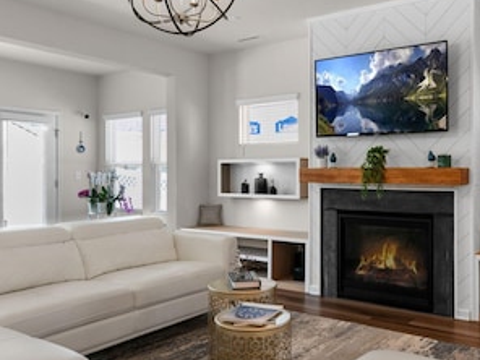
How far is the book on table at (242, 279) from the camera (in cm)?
296.3
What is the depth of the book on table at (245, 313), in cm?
249.8
